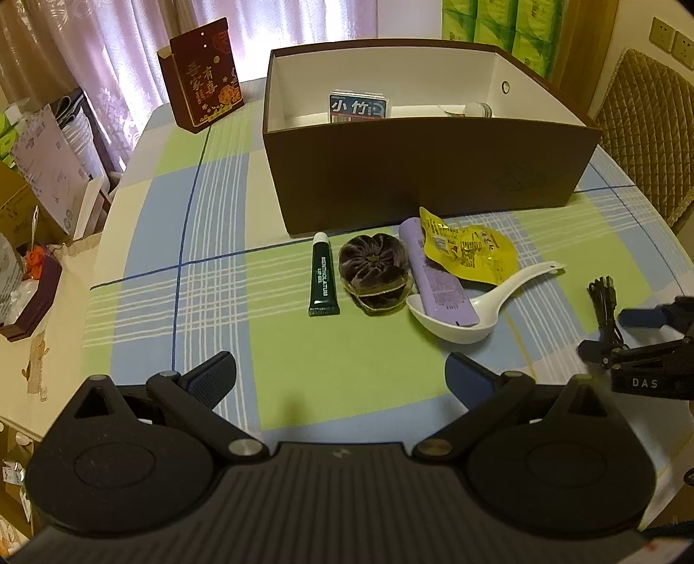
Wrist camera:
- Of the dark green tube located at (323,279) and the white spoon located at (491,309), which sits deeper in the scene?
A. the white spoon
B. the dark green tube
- B
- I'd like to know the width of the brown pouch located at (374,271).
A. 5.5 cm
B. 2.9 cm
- A
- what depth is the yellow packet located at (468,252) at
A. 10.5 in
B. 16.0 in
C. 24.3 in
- A
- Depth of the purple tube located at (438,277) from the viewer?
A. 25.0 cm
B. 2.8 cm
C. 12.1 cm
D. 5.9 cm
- A
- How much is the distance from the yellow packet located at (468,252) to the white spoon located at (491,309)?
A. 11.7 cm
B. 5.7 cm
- B
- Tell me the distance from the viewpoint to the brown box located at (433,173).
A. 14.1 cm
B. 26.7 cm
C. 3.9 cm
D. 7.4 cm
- B
